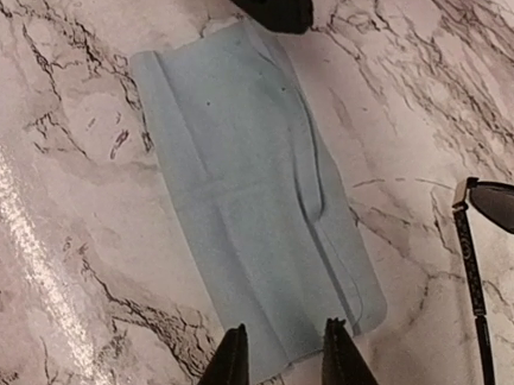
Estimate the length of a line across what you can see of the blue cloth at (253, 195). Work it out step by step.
Physical size: about 6.6 cm
Opposite edges: (181, 224), (334, 165)
Size in the image = sqrt((334 - 181)^2 + (224 - 165)^2) = 164 px
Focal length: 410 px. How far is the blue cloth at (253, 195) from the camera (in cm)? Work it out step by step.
Distance = focal length * physical size / size in the image = 410 * 6.6 / 164 = 16.5 cm
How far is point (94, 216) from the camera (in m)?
0.14
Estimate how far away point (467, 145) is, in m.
0.19
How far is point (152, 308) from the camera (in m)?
0.14
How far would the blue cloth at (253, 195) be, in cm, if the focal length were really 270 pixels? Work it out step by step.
Distance = focal length * physical size / size in the image = 270 * 6.6 / 164 = 10.9 cm
